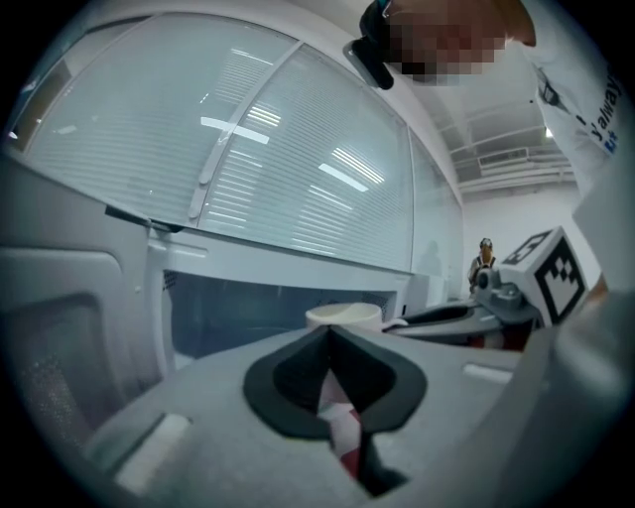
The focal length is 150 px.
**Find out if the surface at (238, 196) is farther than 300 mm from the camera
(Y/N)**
Y

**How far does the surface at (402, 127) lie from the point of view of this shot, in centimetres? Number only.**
108.5

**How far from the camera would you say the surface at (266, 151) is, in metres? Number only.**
0.449

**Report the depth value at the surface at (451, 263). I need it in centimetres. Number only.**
170.6

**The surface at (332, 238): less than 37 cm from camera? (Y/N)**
N

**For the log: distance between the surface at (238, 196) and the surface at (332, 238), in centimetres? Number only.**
38.0

